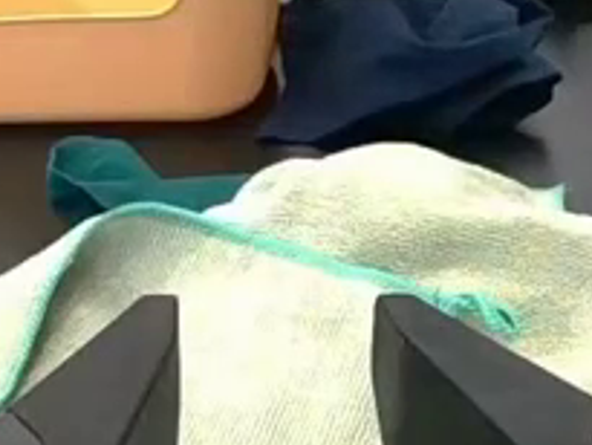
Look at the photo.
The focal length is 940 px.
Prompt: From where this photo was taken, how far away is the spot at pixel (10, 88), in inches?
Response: 22.4 inches.

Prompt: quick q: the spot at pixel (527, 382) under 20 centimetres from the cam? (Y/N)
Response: Y.

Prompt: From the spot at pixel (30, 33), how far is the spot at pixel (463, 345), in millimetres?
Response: 499 millimetres.

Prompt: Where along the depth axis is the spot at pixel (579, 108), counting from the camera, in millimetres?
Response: 576 millimetres.

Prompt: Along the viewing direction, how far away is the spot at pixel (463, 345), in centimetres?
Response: 9.3 centimetres.

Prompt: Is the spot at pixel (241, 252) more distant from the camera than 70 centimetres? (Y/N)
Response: N.

